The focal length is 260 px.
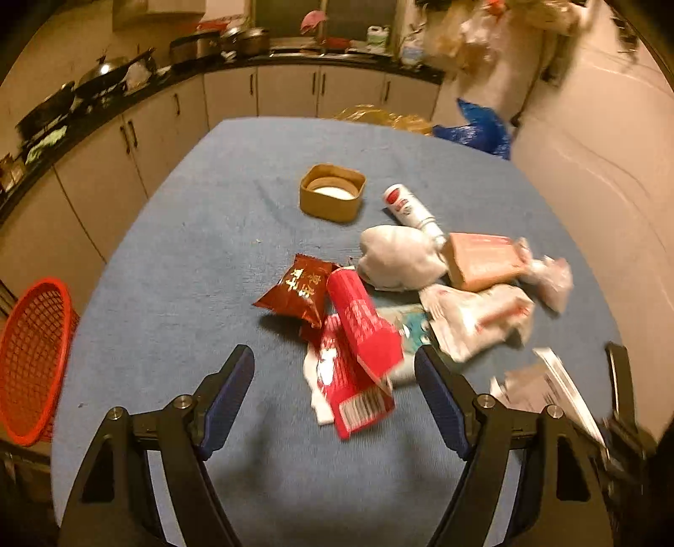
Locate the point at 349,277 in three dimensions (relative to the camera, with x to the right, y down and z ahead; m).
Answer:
(0.008, -0.002, 0.146)

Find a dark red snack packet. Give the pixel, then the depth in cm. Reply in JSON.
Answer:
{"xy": [297, 290], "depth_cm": 16.7}

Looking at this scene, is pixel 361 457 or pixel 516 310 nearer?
pixel 361 457

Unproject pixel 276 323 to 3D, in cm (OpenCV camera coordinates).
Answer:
(-4.3, 3.2, 18.6)

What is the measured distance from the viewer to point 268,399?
0.151 m

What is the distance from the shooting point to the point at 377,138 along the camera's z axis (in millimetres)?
423

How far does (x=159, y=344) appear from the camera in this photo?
16.0cm

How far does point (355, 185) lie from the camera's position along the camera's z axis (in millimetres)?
275

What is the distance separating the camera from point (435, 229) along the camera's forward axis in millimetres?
238

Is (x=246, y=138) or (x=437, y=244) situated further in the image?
(x=246, y=138)

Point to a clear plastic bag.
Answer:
(552, 277)

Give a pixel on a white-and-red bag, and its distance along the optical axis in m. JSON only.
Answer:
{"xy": [476, 319], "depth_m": 0.158}

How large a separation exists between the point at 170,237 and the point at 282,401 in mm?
198

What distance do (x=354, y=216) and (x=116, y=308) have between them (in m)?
0.253

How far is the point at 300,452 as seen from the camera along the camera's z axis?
133 millimetres

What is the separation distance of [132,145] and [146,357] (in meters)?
1.094

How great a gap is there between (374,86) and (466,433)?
1628mm

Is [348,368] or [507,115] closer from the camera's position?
[348,368]

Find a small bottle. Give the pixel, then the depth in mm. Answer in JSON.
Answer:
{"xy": [406, 206], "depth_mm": 252}

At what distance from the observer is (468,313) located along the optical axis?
0.531ft

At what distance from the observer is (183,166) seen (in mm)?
311

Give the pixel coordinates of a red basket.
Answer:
(33, 361)

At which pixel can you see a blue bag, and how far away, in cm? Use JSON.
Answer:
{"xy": [480, 130], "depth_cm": 65.3}
